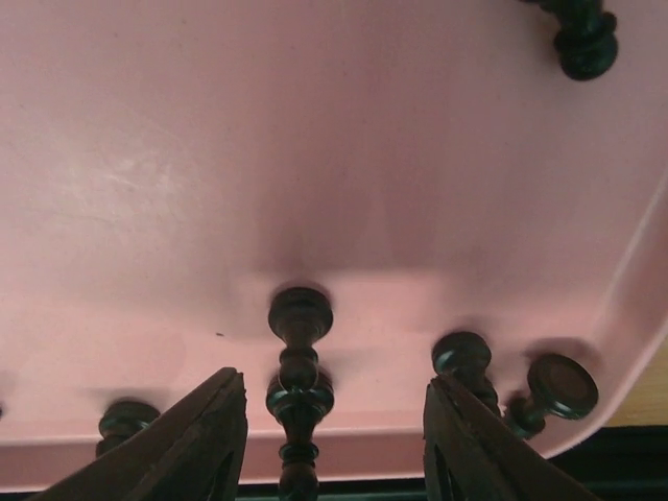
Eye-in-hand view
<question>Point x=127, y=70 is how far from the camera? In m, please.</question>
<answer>It's roughly 0.070 m from the lens.</answer>
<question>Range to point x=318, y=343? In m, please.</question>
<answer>About 0.110 m from the camera.</answer>
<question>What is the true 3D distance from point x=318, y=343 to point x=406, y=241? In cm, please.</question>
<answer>Roughly 3.8 cm in a straight line.</answer>
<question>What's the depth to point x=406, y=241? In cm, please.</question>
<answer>It's roughly 9.2 cm from the lens.</answer>
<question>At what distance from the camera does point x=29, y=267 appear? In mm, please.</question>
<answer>92 mm from the camera.</answer>
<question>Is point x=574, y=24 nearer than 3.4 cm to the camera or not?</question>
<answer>No.</answer>
